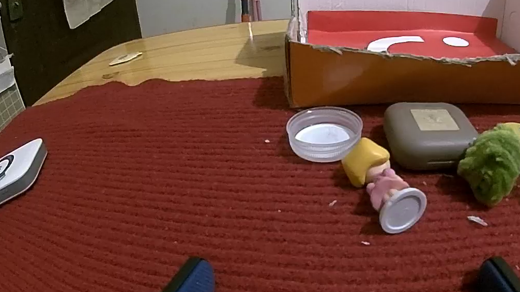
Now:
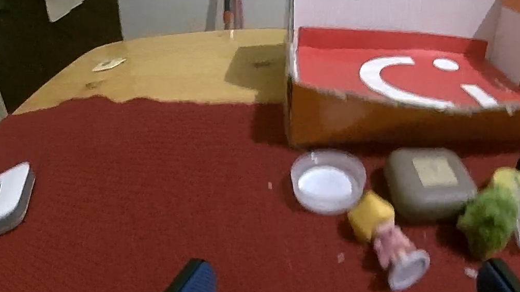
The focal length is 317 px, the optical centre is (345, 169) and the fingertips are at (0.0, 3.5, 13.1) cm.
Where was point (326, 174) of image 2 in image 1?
[324, 128]
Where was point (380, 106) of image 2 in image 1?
[376, 58]
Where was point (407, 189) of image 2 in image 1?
[403, 134]
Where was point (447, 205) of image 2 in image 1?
[447, 150]
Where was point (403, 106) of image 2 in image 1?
[398, 56]
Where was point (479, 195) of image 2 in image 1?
[480, 136]
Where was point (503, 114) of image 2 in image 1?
[504, 64]
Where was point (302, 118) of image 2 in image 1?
[300, 77]
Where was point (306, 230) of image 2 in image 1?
[302, 179]
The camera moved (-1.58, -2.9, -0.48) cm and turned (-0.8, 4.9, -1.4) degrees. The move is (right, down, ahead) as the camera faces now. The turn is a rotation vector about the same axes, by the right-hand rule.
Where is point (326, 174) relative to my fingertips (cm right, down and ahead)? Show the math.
Same point in image 1: (324, 128)
Lens distortion: small
Corrected for the turn = (324, 128) rotated by (0.8, -4.9, 1.4) degrees = (298, 122)
Shift in y = 122 − 174 = -52 px
Pixels from centre = 122 − 169 = -47 px
Depth = (focal length × move down − pixels from centre × move ahead) / shift = (317 × (-2.9) − (-47) × (-0.48)) / (-52) = (-919.3 − 22.56) / (-52) = -941.86 / (-52) = 18.1 cm
Right of the camera = (x − centre x) × depth / focal length = (326 − 345) × 18.1 / 317 = -1.1 cm
Down from the camera = (y − centre y) × depth / focal length = (174 − 169) × 18.1 / 317 = 0.3 cm
Offset = (right, down, depth) − fingertips = (-1.1, 0.3, 18.1) − (0.0, 3.5, 13.1) = (-1.1, -3.2, 5.0) cm
Would closing now pinch that exact spot? no
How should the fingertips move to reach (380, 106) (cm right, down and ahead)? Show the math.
Same point in image 1: (376, 58)
Lens distortion: small
Corrected for the turn = (376, 58) rotated by (0.8, -4.9, 1.4) degrees = (352, 54)
Shift in y = 54 − 106 = -52 px
Pixels from centre = 54 − 169 = -115 px
Depth = (focal length × move down − pixels from centre × move ahead) / shift = (317 × (-2.9) − (-115) × (-0.48)) / (-52) = (-919.3 − 55.2) / (-52) = -974.5 / (-52) = 18.7 cm
Right of the camera = (x − centre x) × depth / focal length = (380 − 345) × 18.7 / 317 = 2.1 cm
Down from the camera = (y − centre y) × depth / focal length = (106 − 169) × 18.7 / 317 = -3.7 cm
Offset = (right, down, depth) − fingertips = (2.1, -3.7, 18.7) − (0.0, 3.5, 13.1) = (2.1, -7.2, 5.6) cm
Would closing now pinch that exact spot? no
